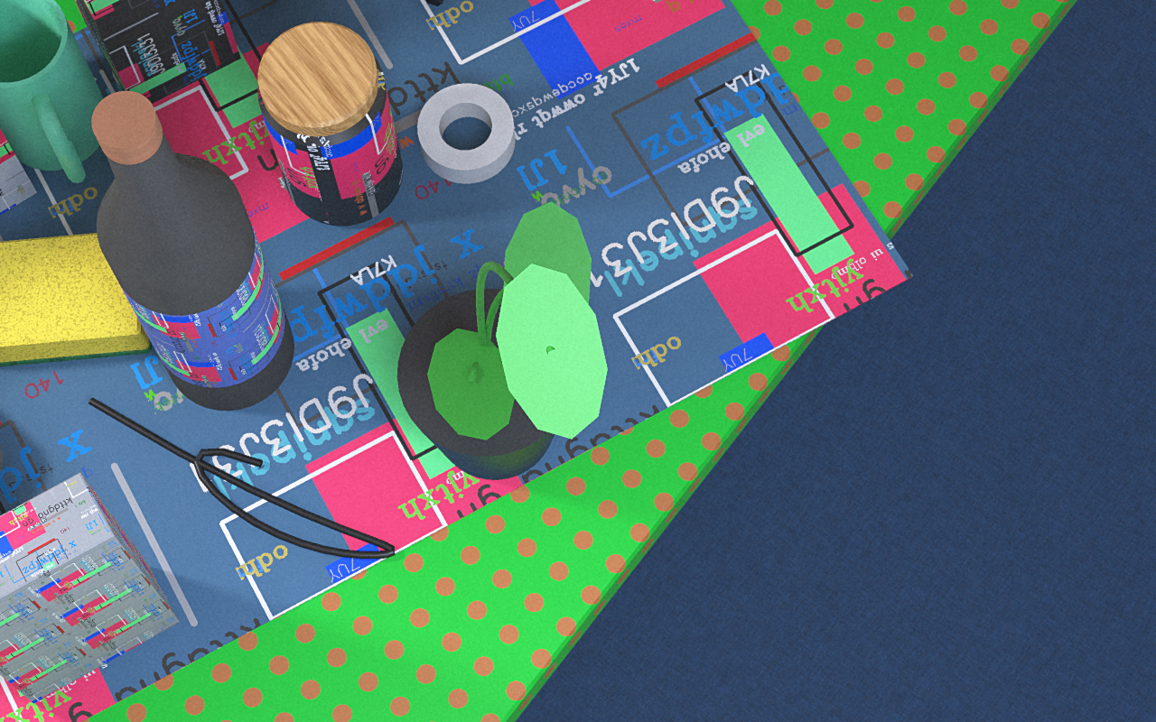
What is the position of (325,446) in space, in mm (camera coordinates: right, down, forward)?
(-146, 49, 1316)

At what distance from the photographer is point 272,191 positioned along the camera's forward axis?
1.37 m

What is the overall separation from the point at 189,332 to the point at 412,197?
0.21m

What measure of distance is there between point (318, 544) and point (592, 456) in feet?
0.54

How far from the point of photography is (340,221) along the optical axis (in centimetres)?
135.2

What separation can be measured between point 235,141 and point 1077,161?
1.16 meters

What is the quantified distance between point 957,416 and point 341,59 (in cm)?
109.7

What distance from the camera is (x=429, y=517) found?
130.0 centimetres

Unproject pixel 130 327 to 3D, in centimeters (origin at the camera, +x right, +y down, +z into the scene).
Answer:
(-25.8, -2.0, 130.8)

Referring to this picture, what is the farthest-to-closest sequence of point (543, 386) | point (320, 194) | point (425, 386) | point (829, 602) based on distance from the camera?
point (829, 602)
point (320, 194)
point (425, 386)
point (543, 386)

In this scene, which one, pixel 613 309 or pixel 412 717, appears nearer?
pixel 412 717

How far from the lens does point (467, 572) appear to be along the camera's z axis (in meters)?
1.29

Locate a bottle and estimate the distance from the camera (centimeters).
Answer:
(189, 263), 114.2 centimeters

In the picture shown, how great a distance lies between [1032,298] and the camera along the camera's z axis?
2248mm

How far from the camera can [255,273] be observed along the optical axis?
1.21 m

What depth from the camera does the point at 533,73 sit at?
4.589ft

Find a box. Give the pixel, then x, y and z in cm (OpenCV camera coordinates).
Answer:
(70, 590), at (-25.6, 11.6, 114.9)

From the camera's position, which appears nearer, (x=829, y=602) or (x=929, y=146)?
(x=929, y=146)

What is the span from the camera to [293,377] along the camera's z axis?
1332 mm
